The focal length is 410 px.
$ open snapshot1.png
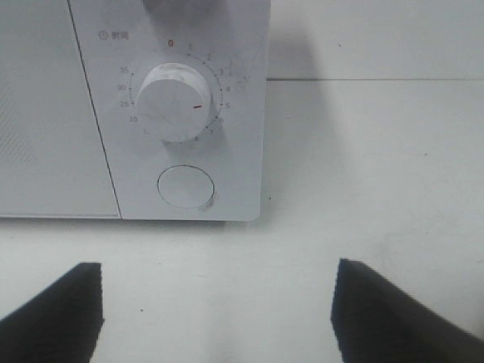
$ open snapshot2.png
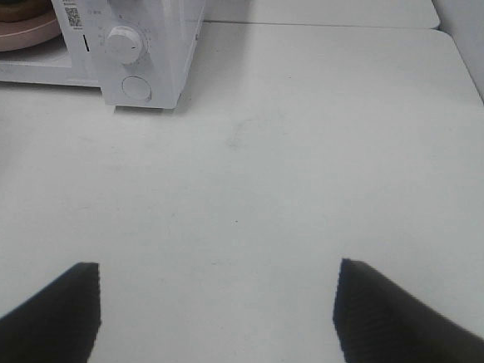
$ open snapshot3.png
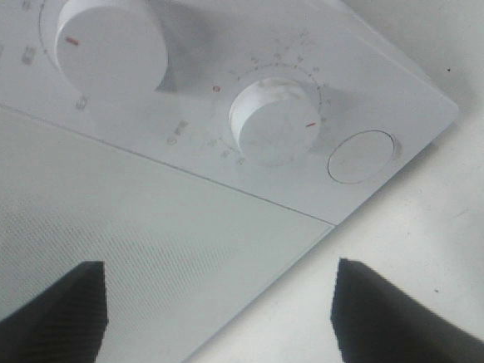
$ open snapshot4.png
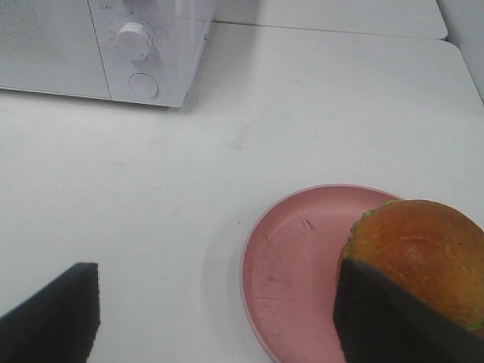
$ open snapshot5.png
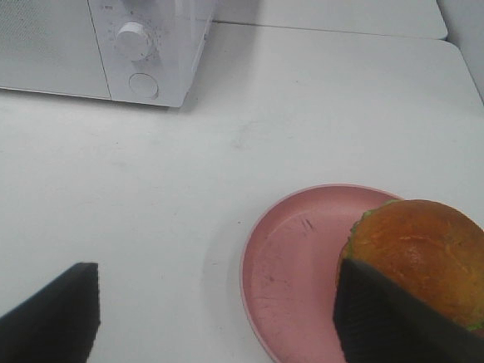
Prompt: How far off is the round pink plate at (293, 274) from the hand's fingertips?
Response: Approximately 0.278 m

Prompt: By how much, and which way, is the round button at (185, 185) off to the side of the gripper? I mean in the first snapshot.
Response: 0.017 m left

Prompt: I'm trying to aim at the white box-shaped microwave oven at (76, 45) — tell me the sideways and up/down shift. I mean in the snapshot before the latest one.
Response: 0.152 m left; 0.050 m up

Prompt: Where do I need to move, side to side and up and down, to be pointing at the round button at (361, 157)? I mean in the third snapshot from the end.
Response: 0.076 m right; 0.008 m up

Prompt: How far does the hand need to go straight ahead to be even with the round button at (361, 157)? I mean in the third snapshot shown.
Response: Approximately 0.102 m

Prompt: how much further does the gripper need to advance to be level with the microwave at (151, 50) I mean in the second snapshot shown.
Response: Approximately 0.383 m

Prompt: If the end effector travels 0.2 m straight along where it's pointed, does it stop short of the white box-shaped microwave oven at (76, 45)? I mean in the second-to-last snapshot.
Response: Yes

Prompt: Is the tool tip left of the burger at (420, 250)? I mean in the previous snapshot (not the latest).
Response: Yes

